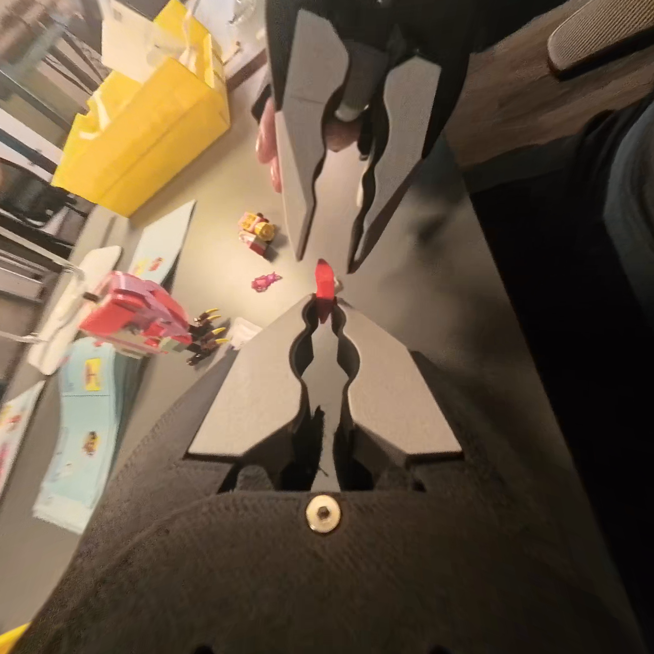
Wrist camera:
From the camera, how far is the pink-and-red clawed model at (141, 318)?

19.5 cm

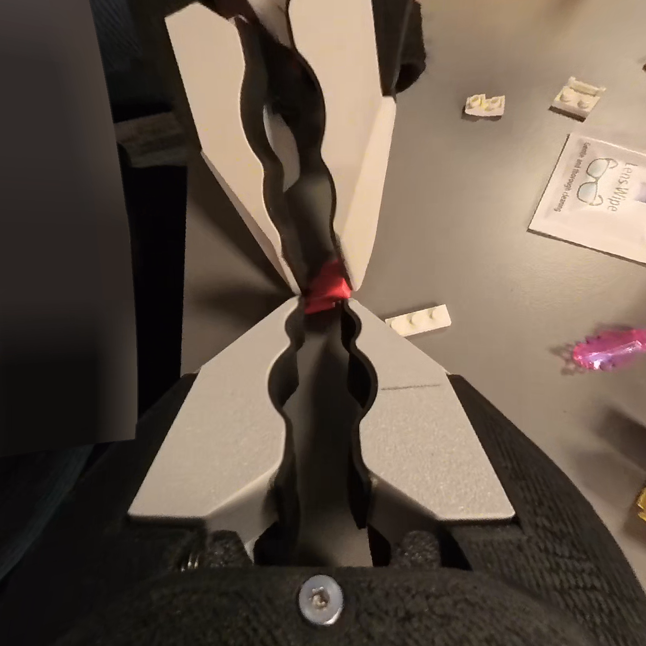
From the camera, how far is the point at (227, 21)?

12.5 cm

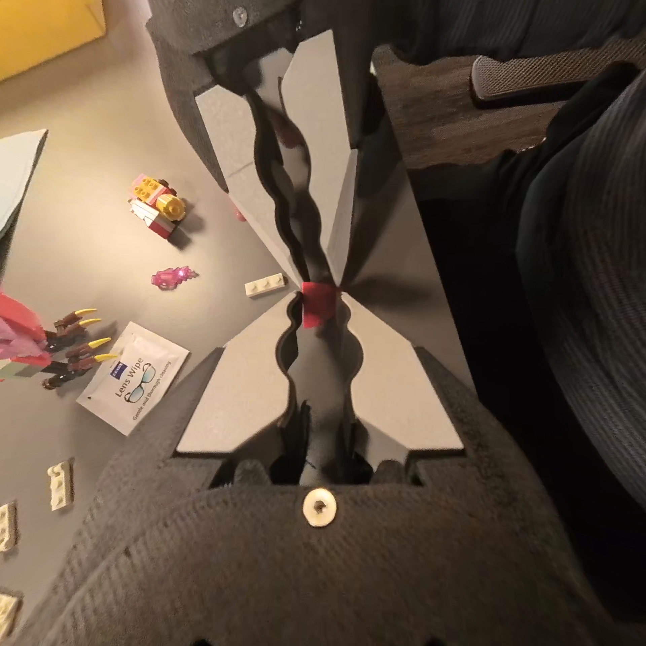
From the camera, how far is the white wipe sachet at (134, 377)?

16.2 cm

